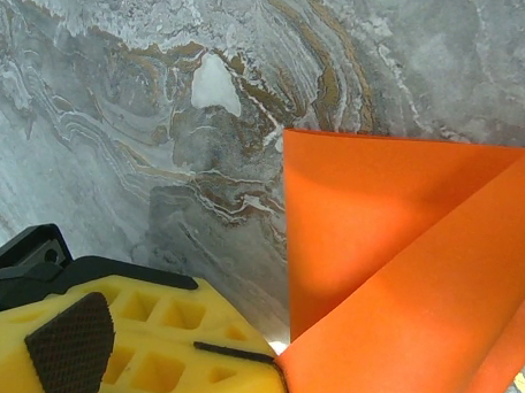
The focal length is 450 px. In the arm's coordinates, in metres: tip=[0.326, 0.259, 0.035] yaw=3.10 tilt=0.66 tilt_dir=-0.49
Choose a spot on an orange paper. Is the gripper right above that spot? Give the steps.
Orange paper: at (426, 245)
Where the gripper would land: (348, 294)
Error right in the picture ≈ 0.016 m
Error up in the picture ≈ 0.014 m
Picture right, in the arm's axes = (cos(yaw), sin(yaw)) = (cos(3.10), sin(3.10)) = (-0.999, 0.042)
Picture up, in the arm's axes = (-sin(yaw), cos(yaw)) = (-0.042, -0.999)
Move = error right × picture right + error up × picture up = 0.016 × (-0.999, 0.042) + 0.014 × (-0.042, -0.999) = (-0.017, -0.013) m
Target = tip + move = (0.326, 0.259) + (-0.017, -0.013) = (0.309, 0.246) m
Length of the move = √((-0.017)² + (-0.013)²) = 0.021 m
Lined up (within 0.02 m)? 0.021 ≥ 0.02, so no
